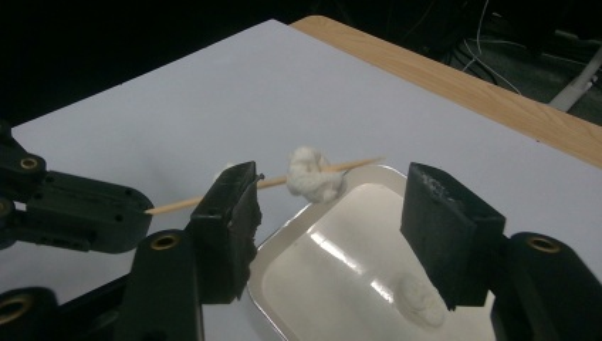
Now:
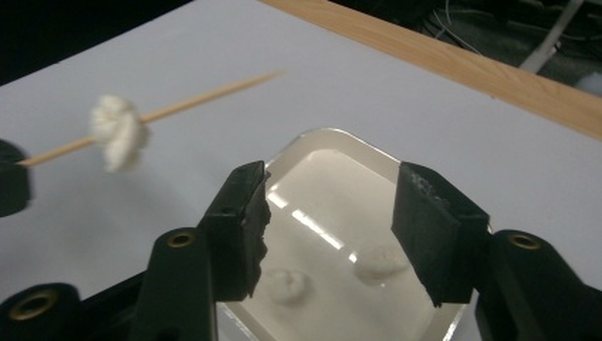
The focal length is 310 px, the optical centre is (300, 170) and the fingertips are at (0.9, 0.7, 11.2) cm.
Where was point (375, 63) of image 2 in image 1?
[418, 100]
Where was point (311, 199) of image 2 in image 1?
[349, 231]
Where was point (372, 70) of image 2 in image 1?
[415, 107]
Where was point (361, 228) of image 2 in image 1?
[394, 257]
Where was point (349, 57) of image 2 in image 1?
[393, 93]
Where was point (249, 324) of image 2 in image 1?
out of view
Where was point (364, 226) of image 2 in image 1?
[397, 255]
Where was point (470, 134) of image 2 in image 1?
[515, 177]
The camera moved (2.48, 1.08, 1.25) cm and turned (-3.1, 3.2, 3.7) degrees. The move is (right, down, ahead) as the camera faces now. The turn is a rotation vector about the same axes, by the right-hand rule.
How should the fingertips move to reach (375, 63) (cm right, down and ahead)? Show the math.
Match in image 1: (418, 100)
Lens distortion: small
Corrected for the turn = (418, 100) rotated by (3.1, -3.2, -3.7) degrees = (395, 77)
Shift in x = 395 - 375 = 20 px
Pixels from centre = 395 - 300 = 95 px
Depth = (focal length · move right - pixels from centre · move ahead) / shift = (310 · 2.48 - 95 · 1.25) / 20 = (768.8 - 118.75) / 20 = 650.05 / 20 = 32.5 cm
Right of the camera = (x - centre x) · depth / focal length = (375 - 300) · 32.5 / 310 = 7.9 cm
Down from the camera = (y - centre y) · depth / focal length = (63 - 170) · 32.5 / 310 = -11.2 cm
From the fingertips = (right, down, depth) - fingertips = (7.9, -11.2, 32.5) - (0.9, 0.7, 11.2) = (7.0, -11.9, 21.3) cm
Between the fingers? no
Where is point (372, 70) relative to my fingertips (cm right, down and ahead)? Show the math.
Match in image 1: (415, 107)
Lens distortion: small
Corrected for the turn = (415, 107) rotated by (3.1, -3.2, -3.7) degrees = (392, 84)
Shift in x = 392 - 372 = 20 px
Pixels from centre = 392 - 300 = 92 px
Depth = (focal length · move right - pixels from centre · move ahead) / shift = (310 · 2.48 - 92 · 1.25) / 20 = (768.8 - 115) / 20 = 653.8 / 20 = 32.7 cm
Right of the camera = (x - centre x) · depth / focal length = (372 - 300) · 32.7 / 310 = 7.6 cm
Down from the camera = (y - centre y) · depth / focal length = (70 - 170) · 32.7 / 310 = -10.5 cm
From the fingertips = (right, down, depth) - fingertips = (7.6, -10.5, 32.7) - (0.9, 0.7, 11.2) = (6.7, -11.2, 21.5) cm
Between the fingers? no
